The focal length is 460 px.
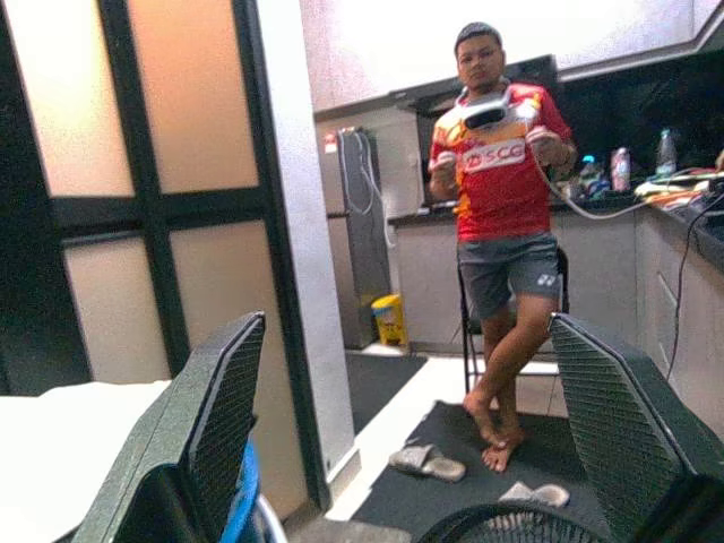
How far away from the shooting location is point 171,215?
958mm

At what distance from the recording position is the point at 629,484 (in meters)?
0.08

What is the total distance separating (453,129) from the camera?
1492mm

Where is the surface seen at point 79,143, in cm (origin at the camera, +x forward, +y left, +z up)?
(81.8, 51.3, 21.2)

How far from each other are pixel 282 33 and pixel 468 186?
70.8cm

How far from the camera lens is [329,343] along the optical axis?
1.33m

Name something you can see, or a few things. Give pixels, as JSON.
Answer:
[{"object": "person", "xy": [499, 243]}]

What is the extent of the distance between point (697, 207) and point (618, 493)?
1.04m

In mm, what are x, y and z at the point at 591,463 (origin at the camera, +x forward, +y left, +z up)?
(95, -47, -42)

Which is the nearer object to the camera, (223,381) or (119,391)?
(223,381)

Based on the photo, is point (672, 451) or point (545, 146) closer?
point (672, 451)

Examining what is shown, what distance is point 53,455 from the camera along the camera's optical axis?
0.30 metres

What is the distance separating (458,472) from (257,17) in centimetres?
134.3

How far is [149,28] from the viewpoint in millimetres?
920

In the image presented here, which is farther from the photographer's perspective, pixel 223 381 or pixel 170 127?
pixel 170 127

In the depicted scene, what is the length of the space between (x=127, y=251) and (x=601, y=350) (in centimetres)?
94.2

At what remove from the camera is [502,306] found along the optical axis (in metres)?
1.46

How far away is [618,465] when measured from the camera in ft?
0.27
